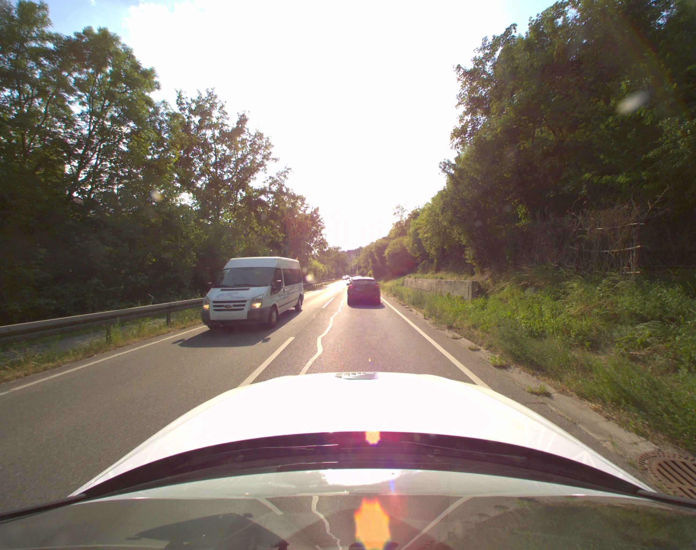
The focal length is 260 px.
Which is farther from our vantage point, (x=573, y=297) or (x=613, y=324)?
(x=573, y=297)

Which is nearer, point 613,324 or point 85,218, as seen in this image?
point 613,324

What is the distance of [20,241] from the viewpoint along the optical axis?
8681mm

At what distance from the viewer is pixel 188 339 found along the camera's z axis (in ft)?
21.3

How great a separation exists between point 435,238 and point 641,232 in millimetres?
15948

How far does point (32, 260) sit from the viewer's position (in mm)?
8667

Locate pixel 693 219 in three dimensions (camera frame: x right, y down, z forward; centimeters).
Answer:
(788, -124, 602)

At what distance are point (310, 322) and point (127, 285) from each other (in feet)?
27.4

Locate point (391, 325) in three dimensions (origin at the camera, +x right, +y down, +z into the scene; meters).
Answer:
(1.13, 1.54, 7.72)

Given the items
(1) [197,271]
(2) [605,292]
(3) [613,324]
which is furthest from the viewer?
(1) [197,271]

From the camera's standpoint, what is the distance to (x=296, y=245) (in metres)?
36.2

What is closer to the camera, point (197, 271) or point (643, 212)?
point (643, 212)

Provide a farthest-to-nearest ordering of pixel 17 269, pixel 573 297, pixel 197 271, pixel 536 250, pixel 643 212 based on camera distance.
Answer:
pixel 197 271
pixel 17 269
pixel 536 250
pixel 643 212
pixel 573 297

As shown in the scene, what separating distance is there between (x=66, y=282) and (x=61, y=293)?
130 centimetres

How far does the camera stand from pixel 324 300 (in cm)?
1672

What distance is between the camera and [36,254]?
28.9ft

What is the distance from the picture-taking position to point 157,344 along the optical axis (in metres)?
6.13

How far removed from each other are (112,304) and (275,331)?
8180 millimetres

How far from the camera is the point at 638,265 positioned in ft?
21.5

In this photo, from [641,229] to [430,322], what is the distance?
5752 mm

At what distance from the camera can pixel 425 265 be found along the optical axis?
2687 centimetres

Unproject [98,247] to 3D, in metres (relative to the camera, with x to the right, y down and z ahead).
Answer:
(-9.52, -0.97, 9.73)

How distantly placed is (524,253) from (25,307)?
16.2 metres
